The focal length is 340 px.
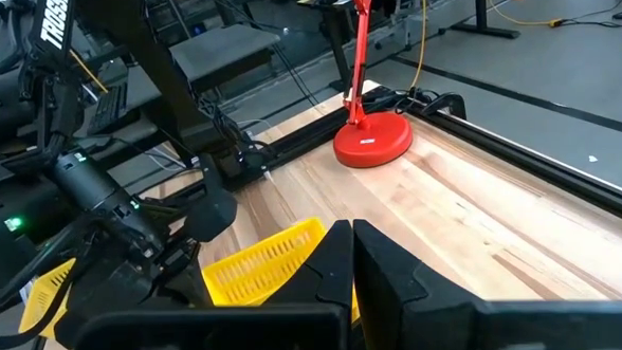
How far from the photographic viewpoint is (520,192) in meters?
0.451

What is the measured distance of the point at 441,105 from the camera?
2.124 feet

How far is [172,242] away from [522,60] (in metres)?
2.999

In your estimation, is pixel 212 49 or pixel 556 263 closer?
pixel 556 263

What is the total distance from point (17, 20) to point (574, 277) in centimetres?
55.5

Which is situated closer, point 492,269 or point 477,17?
point 492,269

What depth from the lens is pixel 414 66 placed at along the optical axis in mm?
3103

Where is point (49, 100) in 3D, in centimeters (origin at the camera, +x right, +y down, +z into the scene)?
(-19.1, -5.4, 25.4)

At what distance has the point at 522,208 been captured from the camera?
43.1cm

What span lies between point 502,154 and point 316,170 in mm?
316

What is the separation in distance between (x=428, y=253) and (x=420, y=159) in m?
0.201

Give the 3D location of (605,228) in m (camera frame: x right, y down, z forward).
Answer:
(0.331, 0.061, 0.371)

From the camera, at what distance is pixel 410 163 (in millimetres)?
579

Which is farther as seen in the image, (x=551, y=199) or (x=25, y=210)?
(x=551, y=199)

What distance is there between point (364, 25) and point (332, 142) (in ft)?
0.765

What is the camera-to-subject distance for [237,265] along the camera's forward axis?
1.366ft

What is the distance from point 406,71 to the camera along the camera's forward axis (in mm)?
3050

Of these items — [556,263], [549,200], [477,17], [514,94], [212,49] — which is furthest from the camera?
[477,17]

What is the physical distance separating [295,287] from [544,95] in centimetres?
258.1

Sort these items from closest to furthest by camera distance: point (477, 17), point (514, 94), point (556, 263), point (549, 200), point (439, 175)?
point (556, 263)
point (549, 200)
point (439, 175)
point (514, 94)
point (477, 17)

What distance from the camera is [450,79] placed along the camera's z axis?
2.663m

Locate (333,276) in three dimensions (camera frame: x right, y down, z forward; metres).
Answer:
(0.005, 0.020, 0.068)

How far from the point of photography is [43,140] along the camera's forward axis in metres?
0.242
